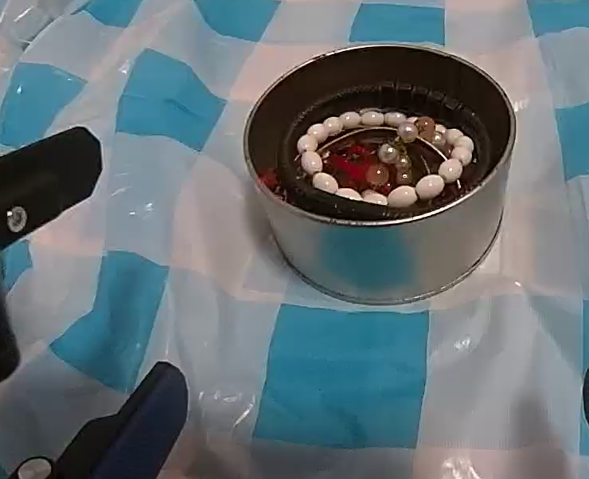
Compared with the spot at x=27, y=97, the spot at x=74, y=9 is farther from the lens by 44 millimeters.
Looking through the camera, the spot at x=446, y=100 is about 181 millimeters away.
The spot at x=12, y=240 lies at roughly 84 millimeters from the camera.
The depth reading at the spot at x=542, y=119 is 199 millimeters.
